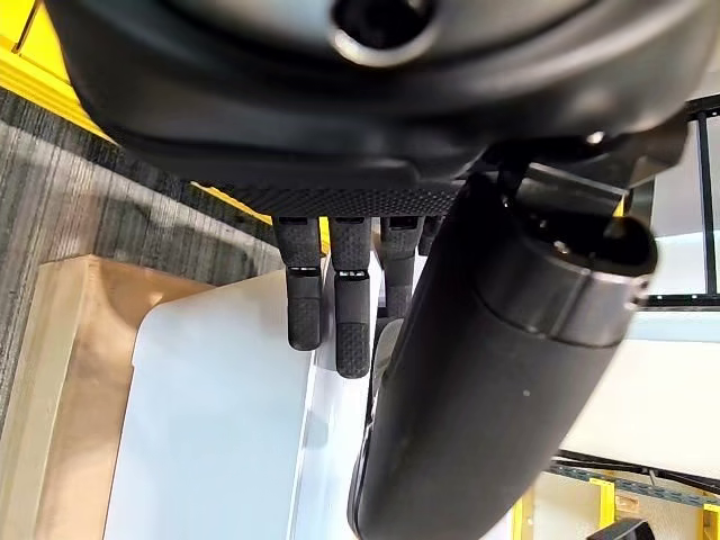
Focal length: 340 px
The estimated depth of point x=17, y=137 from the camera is 39.8 centimeters.
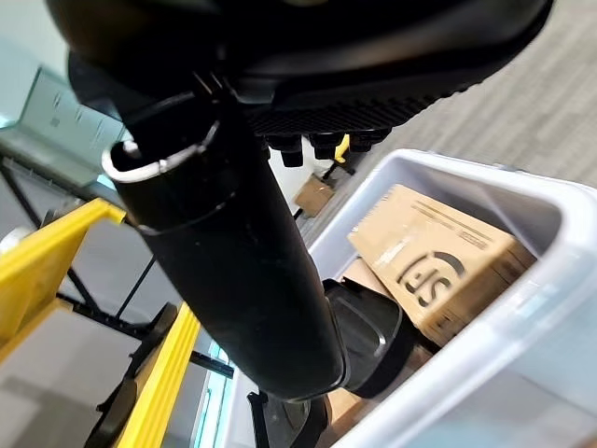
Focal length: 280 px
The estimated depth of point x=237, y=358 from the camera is 7.0 centimeters.
